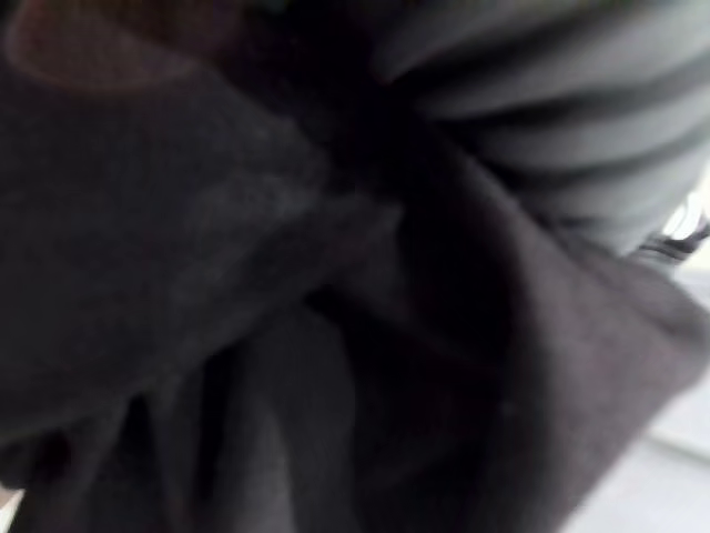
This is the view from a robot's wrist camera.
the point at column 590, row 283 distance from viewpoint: 0.06 m
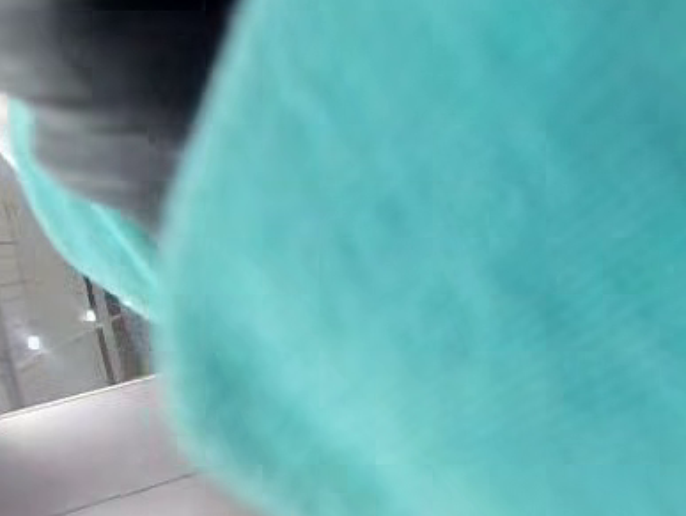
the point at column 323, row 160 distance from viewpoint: 0.05 m
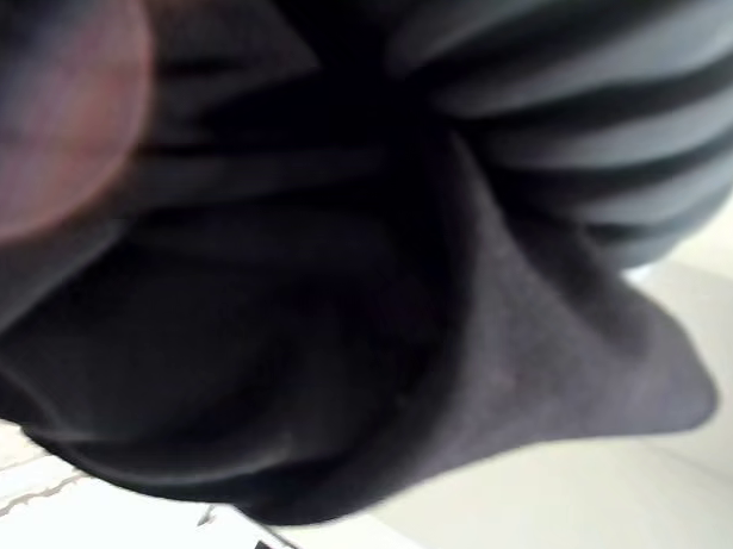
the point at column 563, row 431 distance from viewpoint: 0.06 m
